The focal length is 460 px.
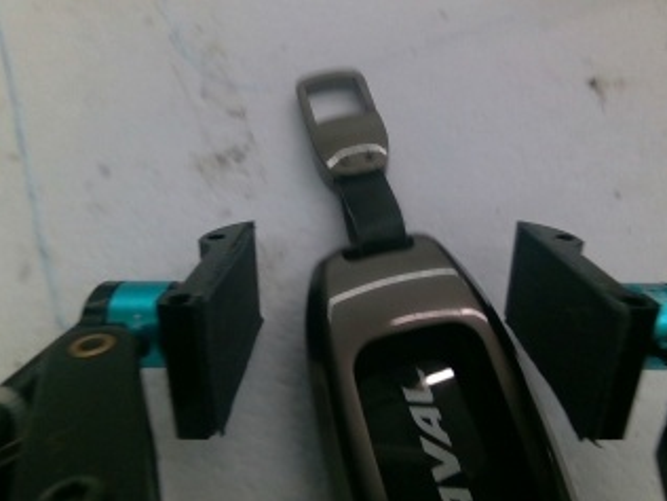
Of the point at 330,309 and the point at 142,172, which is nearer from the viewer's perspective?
the point at 330,309

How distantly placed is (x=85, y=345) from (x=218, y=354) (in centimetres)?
1.9

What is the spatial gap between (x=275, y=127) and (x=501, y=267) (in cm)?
7.6

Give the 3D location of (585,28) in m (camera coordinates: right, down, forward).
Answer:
(0.090, -0.079, 0.161)

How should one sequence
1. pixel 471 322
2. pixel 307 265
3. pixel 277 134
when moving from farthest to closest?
1. pixel 277 134
2. pixel 307 265
3. pixel 471 322

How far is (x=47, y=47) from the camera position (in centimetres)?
15.5

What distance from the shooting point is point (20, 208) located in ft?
0.405

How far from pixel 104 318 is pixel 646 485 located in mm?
111

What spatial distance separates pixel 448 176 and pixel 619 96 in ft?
0.223

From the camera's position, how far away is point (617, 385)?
68mm

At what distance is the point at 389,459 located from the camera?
0.269 feet

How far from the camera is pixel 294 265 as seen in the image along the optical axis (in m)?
0.115

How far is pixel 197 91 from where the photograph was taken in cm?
14.4

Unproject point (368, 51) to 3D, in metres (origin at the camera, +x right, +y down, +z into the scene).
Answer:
(0.012, -0.067, 0.154)

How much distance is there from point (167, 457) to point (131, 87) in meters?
0.111

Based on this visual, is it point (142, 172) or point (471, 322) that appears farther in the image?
point (142, 172)

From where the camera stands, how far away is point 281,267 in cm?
11.5

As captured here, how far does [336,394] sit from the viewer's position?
3.36 inches

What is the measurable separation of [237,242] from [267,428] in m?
0.040

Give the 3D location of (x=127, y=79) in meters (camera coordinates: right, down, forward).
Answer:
(-0.066, -0.055, 0.147)

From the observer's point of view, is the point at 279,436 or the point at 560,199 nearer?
the point at 279,436

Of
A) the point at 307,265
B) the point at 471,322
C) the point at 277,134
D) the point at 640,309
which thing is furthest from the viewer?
the point at 277,134

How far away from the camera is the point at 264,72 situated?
14.9cm
